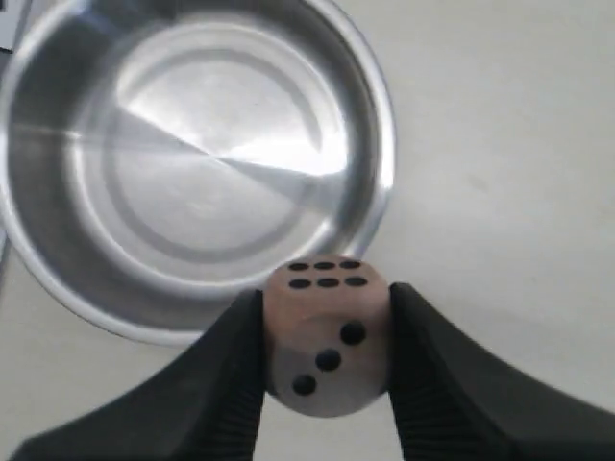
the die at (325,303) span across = 2.7 centimeters.
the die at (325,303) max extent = 3.8 centimeters.
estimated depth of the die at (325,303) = 9.9 centimeters.
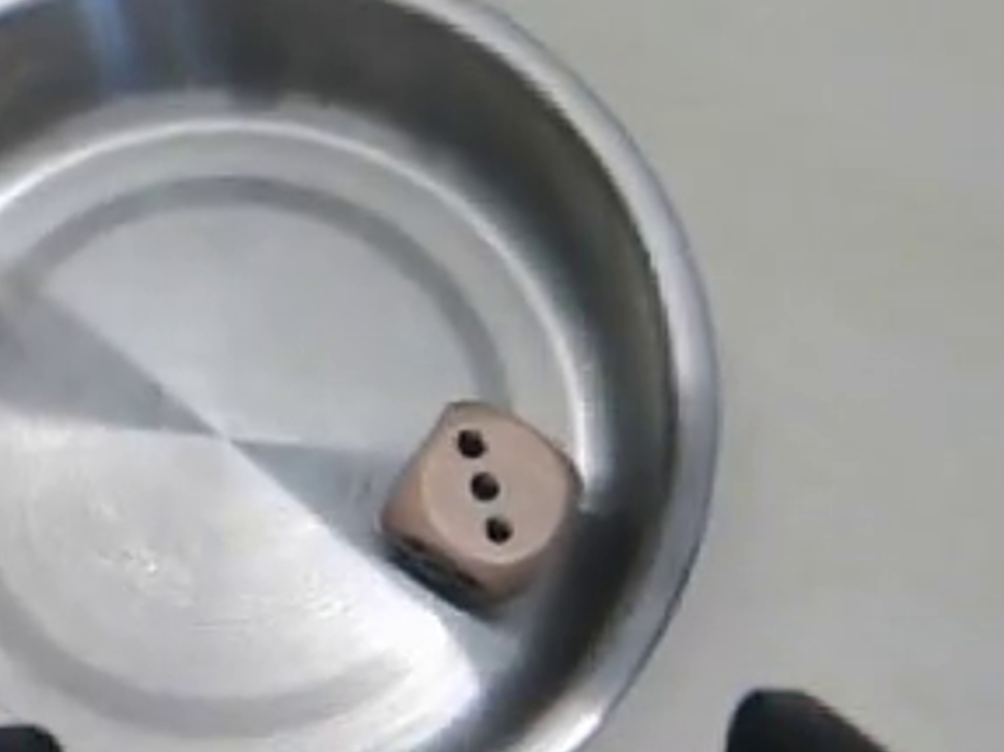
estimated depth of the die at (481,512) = 31.1 centimeters.
